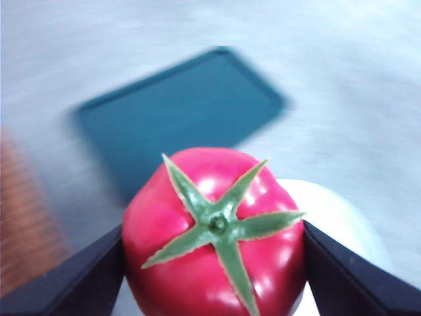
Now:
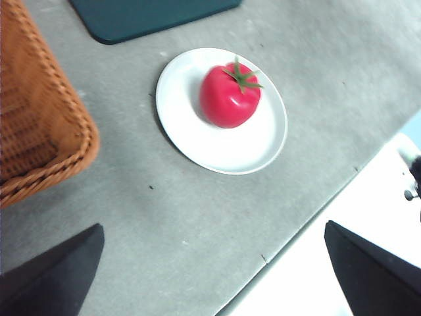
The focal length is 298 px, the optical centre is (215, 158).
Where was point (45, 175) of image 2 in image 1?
out of view
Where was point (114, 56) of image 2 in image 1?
hidden
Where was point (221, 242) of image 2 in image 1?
out of view
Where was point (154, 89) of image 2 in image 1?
hidden
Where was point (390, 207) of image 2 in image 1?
out of view
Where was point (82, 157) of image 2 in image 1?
out of view
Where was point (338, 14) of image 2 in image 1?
[399, 89]
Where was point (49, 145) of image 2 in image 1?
out of view
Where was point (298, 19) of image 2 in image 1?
[354, 110]
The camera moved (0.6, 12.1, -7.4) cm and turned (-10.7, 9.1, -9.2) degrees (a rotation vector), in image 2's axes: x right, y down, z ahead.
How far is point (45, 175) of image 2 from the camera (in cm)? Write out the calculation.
Match in image 1: out of view, so can't triangulate
Estimated depth ≈ 25.1 cm
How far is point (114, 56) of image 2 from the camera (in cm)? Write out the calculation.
Match in image 1: hidden, so can't triangulate
Estimated depth ≈ 38.4 cm
